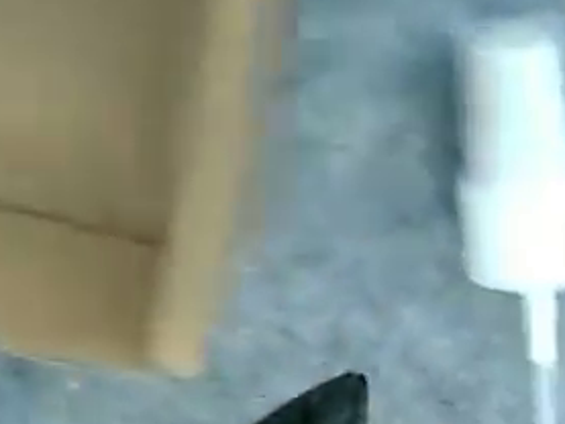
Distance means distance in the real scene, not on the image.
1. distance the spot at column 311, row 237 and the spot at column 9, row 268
approx 5 cm
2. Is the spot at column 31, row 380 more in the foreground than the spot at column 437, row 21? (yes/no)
no
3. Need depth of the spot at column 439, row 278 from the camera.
16 cm from the camera.
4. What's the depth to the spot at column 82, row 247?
16 cm, roughly.
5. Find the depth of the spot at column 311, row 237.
Estimated at 17 cm.
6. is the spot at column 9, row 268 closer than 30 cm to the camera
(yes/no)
yes
